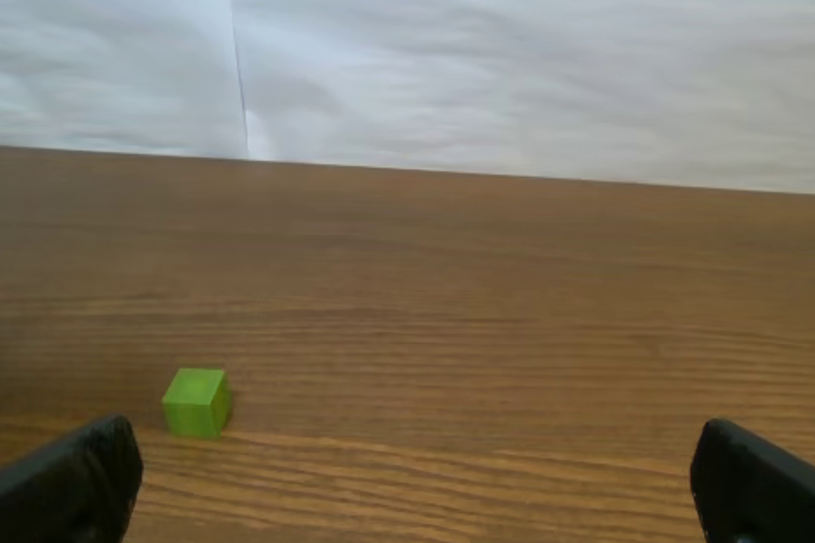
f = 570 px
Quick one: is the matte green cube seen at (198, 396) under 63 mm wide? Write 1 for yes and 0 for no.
1

